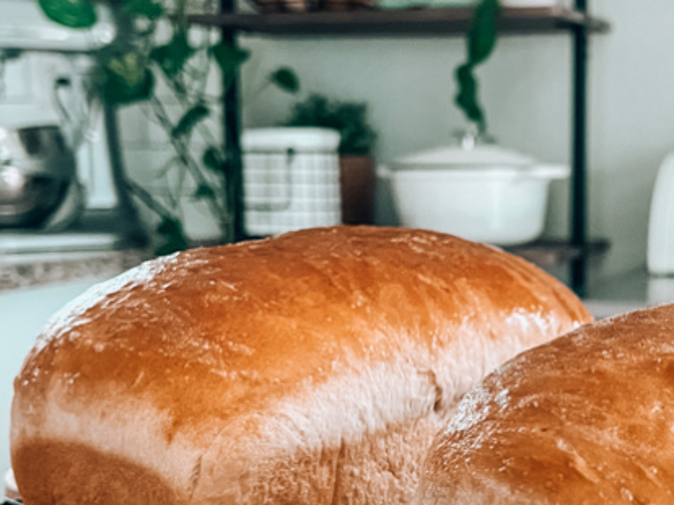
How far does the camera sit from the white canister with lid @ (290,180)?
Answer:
roughly 9.0 ft
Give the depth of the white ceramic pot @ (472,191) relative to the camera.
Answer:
roughly 8.4 ft
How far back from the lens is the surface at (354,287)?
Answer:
roughly 5.4 ft
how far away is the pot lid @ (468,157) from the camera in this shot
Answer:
roughly 8.4 ft
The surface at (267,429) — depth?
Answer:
roughly 5.1 ft
